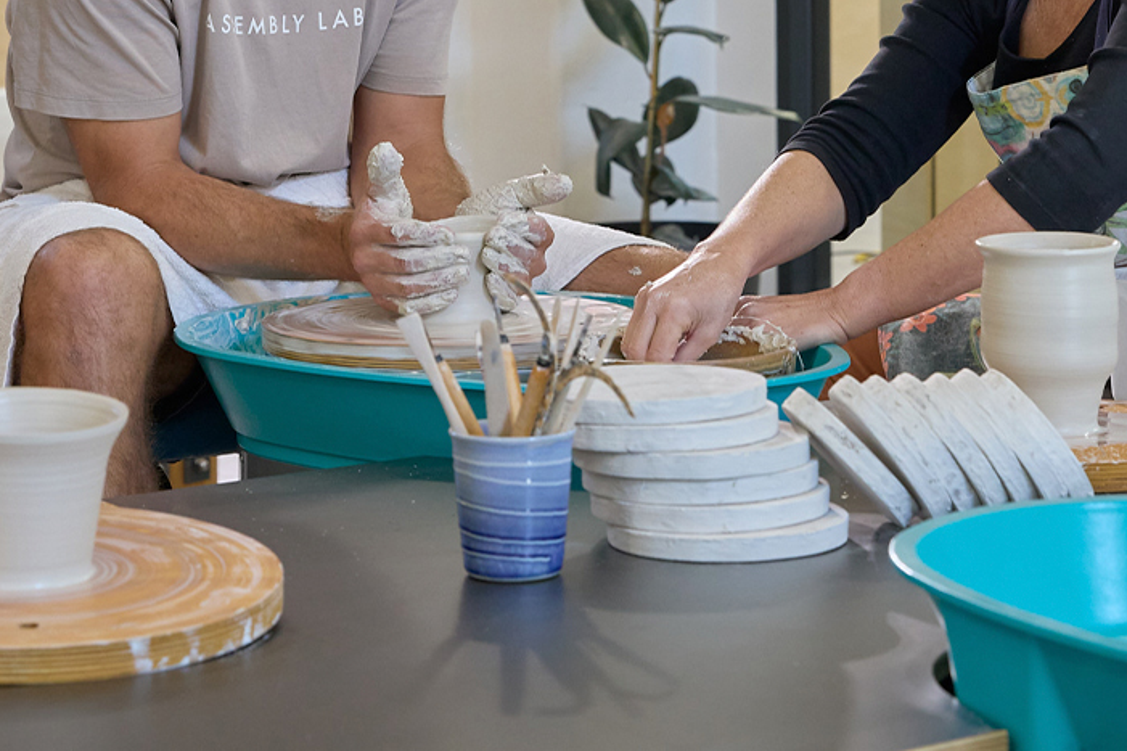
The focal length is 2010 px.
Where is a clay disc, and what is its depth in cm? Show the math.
Pixel: (737, 544)
Edge pixels: (614, 547), (846, 537)
Size in pixels = √((846 - 614)² + (547 - 537)²) = 232 px
Actual size ≈ 15.6 cm
Distance from the camera = focal length × actual size / size in pixels = 2010 × 15.6 / 232 = 135.2 cm
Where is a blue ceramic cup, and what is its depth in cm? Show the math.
Pixel: (513, 504)
Edge pixels: (512, 438), (513, 581)
Size in pixels = √((513 - 512)² + (581 - 438)²) = 143 px
Actual size ≈ 9.3 cm
Distance from the camera = focal length × actual size / size in pixels = 2010 × 9.3 / 143 = 130.7 cm
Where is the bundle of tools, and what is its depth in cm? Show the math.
Pixel: (504, 377)
Edge pixels: (430, 378), (608, 375)
Size in pixels = √((608 - 430)² + (378 - 375)²) = 178 px
Actual size ≈ 11.7 cm
Distance from the camera = focal length × actual size / size in pixels = 2010 × 11.7 / 178 = 132.1 cm
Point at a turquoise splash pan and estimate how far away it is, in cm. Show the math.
Pixel: (359, 398)
Edge pixels: (214, 388), (817, 393)
Size in pixels = √((817 - 214)² + (393 - 388)²) = 603 px
Actual size ≈ 52.7 cm
Distance from the camera = focal length × actual size / size in pixels = 2010 × 52.7 / 603 = 175.7 cm
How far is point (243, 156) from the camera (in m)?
2.494
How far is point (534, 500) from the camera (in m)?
1.299
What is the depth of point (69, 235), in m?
2.027
